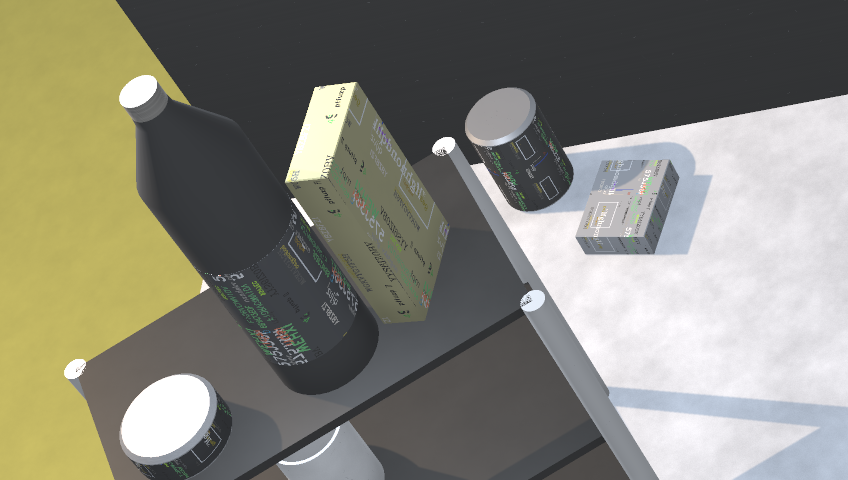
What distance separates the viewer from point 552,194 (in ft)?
8.174

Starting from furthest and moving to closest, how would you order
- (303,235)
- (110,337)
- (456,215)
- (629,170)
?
(110,337) → (629,170) → (456,215) → (303,235)

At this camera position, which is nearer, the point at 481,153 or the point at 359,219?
the point at 359,219

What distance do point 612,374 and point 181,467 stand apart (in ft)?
1.741

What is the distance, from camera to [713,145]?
2466mm

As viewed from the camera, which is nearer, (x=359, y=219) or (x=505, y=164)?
(x=359, y=219)

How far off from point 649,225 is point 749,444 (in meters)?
0.270

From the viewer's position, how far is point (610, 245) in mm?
2418

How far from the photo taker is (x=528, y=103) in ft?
8.023

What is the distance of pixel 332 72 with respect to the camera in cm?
263.9

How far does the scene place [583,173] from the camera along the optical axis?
8.250ft

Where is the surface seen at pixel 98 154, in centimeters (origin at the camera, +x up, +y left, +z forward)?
(14.6, 55.6, 434.9)

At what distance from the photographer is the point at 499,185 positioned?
8.185 ft

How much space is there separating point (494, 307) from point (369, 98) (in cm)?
75.2

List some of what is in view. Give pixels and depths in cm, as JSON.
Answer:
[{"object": "can", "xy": [176, 428], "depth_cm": 195.6}, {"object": "bottle", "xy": [248, 241], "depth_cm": 184.0}]

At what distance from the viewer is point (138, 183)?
5.996ft

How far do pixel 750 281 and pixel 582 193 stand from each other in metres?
0.230

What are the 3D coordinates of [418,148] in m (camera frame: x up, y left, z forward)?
(0.098, 0.006, 2.717)
